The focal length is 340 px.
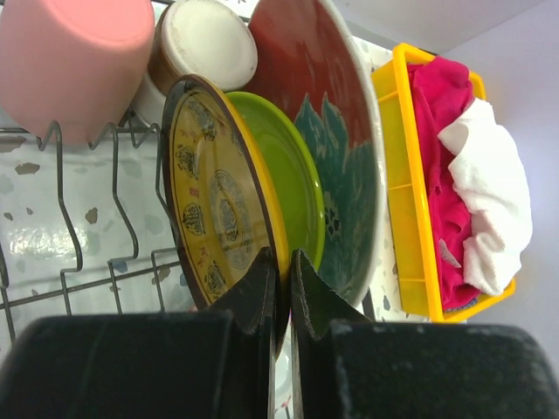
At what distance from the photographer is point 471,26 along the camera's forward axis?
57.3 cm

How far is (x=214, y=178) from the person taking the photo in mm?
201

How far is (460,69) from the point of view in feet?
1.750

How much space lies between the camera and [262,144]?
8.16 inches

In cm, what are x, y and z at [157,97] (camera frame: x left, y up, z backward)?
(9.1, 8.3, -24.0)

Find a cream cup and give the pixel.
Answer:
[205,39]

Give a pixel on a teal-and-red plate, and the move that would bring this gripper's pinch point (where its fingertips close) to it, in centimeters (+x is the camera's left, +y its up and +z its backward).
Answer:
[337, 131], offset (-2.8, 6.1, -2.8)

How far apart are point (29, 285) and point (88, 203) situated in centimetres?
6.8

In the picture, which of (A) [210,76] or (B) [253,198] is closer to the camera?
(B) [253,198]

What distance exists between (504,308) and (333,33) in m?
0.615

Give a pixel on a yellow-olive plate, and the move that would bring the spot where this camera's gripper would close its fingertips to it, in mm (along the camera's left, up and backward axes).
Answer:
(214, 192), offset (42, 31, -56)

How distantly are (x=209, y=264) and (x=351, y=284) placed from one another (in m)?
0.100

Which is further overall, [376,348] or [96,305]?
[96,305]

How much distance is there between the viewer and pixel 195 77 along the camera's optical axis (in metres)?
0.163

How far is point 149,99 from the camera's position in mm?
246

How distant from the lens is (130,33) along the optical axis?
167 mm

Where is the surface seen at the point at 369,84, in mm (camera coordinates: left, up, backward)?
(-34, 53, -138)

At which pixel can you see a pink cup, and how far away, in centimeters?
(74, 61), 16.4 centimeters

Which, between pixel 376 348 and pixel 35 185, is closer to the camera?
pixel 376 348

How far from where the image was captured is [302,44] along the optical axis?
0.192 metres

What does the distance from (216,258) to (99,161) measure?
134mm

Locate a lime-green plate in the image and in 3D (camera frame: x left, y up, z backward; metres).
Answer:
(281, 166), at (0.003, 0.028, -0.201)
